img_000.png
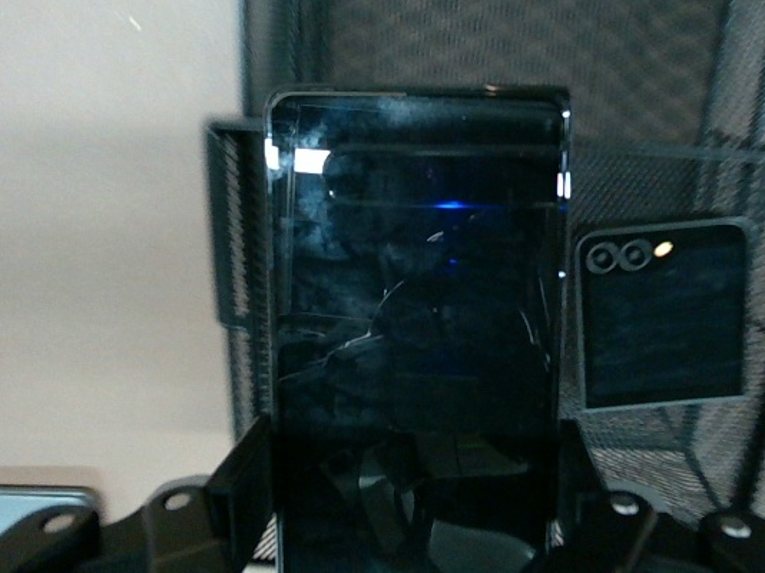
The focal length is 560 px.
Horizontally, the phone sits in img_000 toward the right.
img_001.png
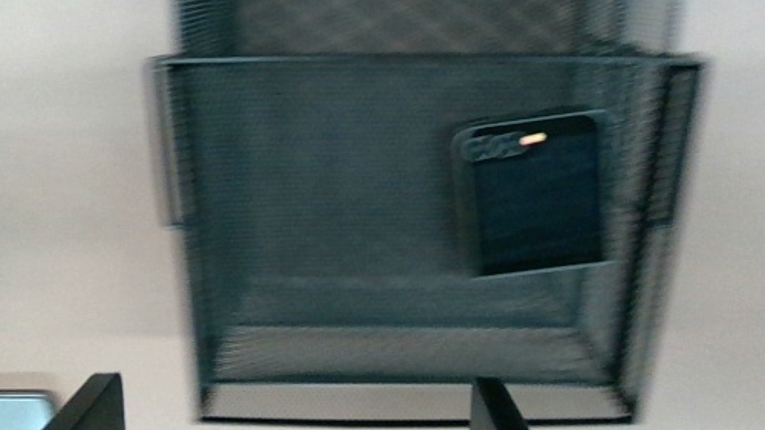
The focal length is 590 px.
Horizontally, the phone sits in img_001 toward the right.
